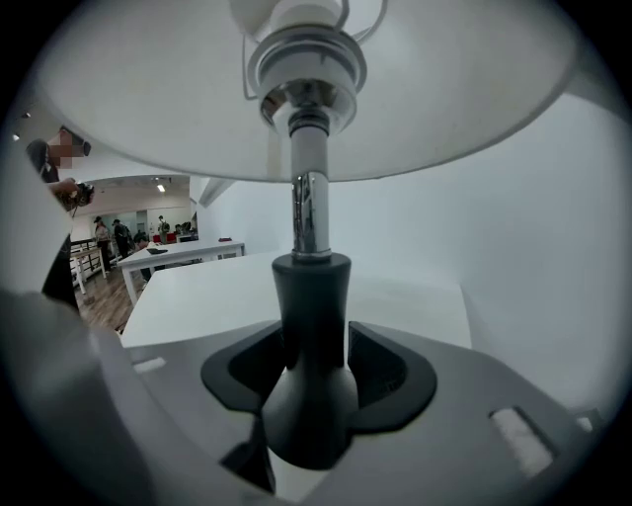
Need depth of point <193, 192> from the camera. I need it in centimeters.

256.4 cm

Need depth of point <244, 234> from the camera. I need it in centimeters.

113.3 cm

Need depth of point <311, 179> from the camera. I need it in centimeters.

6.7 cm

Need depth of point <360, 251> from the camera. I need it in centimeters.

44.9 cm

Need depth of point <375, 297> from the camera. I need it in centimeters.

28.5 cm

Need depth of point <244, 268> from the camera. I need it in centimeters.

49.1 cm

